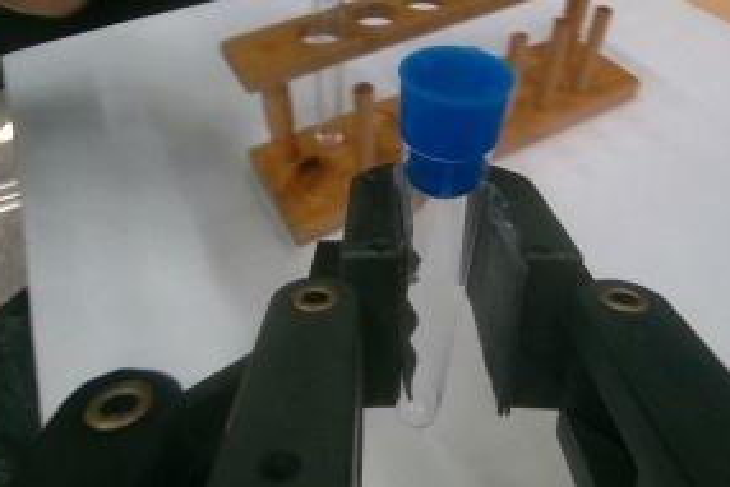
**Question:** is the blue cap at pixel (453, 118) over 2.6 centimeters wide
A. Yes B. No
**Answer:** B

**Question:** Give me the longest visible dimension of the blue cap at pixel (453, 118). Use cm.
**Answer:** 1.9 centimeters

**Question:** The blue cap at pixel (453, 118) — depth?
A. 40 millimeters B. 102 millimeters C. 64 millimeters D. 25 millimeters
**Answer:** C

